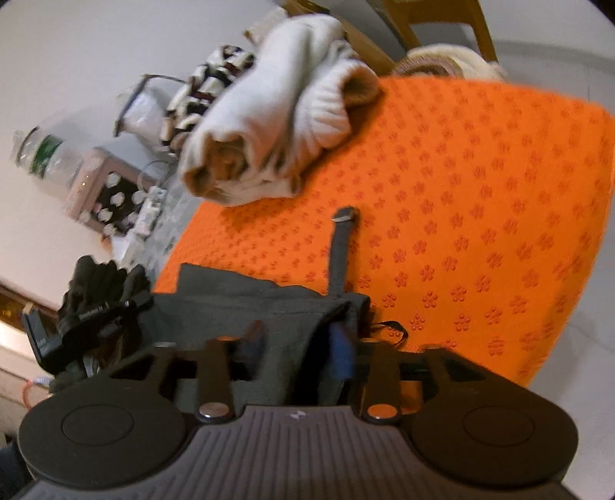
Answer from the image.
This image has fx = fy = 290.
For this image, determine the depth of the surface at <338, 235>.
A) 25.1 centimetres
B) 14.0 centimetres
A) 25.1 centimetres
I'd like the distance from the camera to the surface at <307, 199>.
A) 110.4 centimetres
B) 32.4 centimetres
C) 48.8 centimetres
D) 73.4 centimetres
B) 32.4 centimetres
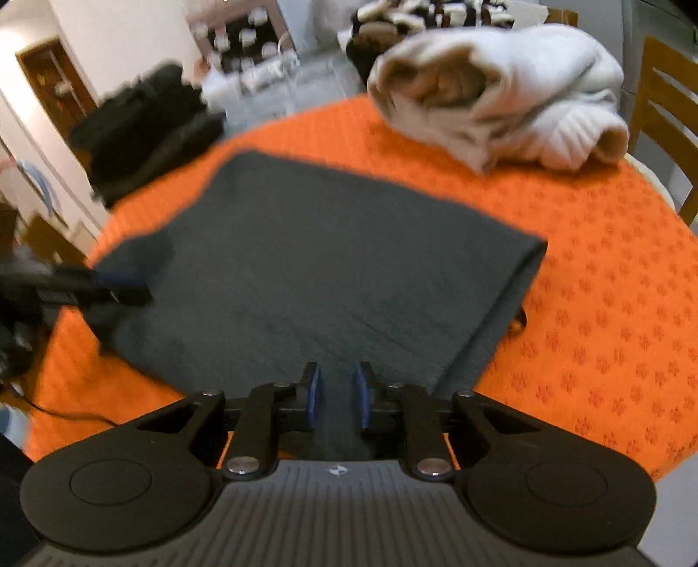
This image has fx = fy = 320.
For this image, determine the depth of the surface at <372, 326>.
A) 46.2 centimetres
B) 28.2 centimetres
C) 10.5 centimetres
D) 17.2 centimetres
D) 17.2 centimetres
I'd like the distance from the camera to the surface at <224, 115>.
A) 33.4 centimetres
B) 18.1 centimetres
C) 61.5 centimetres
C) 61.5 centimetres
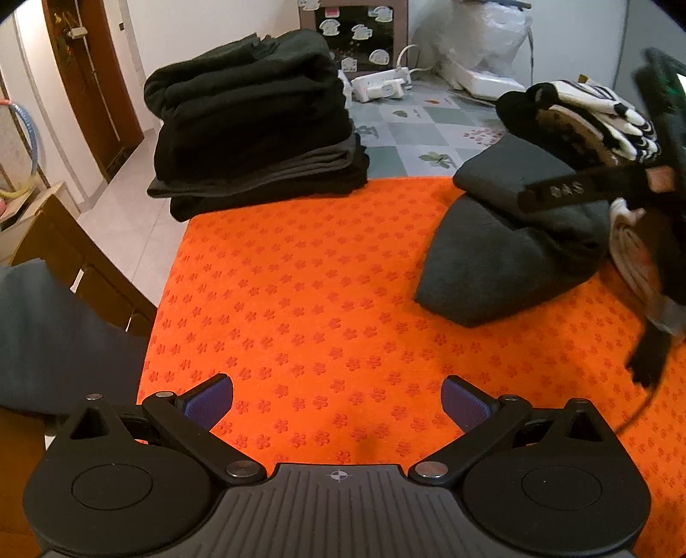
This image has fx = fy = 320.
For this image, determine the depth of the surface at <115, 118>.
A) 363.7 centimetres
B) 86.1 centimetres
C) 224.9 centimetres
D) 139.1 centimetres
C) 224.9 centimetres
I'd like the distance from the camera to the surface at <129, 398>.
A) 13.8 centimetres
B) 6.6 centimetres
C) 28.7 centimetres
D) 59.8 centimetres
C) 28.7 centimetres
